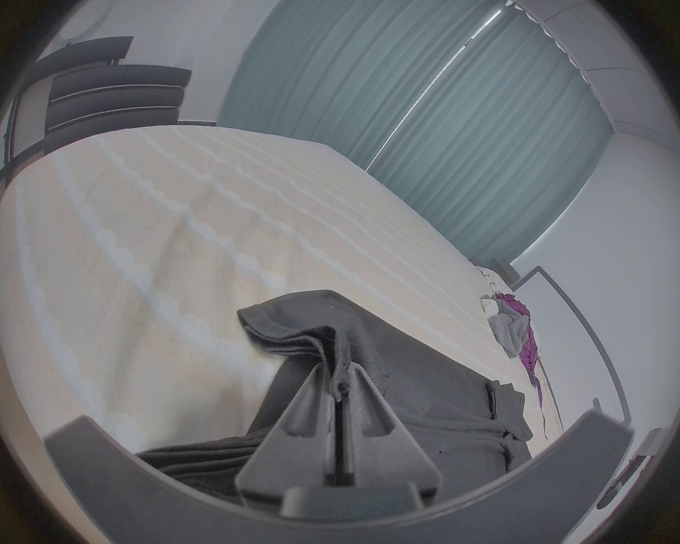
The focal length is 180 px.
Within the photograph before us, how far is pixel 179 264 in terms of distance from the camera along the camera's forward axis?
0.374ft

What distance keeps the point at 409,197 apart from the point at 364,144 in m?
0.578

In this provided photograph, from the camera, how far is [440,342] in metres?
0.255

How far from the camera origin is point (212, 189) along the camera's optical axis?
7.43 inches

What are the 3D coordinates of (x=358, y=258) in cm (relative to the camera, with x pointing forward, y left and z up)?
(27.6, -2.9, 2.1)

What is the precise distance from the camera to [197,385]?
0.257ft

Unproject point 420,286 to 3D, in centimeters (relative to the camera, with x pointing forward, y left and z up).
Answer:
(34.6, -16.1, -2.8)

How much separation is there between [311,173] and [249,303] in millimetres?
428

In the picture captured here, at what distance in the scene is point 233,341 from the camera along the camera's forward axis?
10.9cm

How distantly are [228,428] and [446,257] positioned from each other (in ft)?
2.762

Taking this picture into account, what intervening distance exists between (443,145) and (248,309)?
1691mm

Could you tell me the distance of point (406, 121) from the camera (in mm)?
1118

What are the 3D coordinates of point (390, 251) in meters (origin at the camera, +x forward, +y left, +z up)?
(0.374, -0.107, 0.044)

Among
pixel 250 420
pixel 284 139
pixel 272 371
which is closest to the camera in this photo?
pixel 250 420

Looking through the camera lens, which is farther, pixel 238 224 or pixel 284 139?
pixel 284 139

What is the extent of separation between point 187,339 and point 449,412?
0.805ft

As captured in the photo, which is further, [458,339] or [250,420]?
[458,339]

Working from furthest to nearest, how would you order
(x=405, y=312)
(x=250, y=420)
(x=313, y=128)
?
(x=313, y=128) → (x=405, y=312) → (x=250, y=420)

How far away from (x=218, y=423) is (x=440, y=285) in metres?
0.474

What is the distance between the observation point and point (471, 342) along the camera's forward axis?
323mm

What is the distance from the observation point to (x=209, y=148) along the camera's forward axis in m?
0.251

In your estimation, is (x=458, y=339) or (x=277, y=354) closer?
(x=277, y=354)

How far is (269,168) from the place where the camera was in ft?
1.066
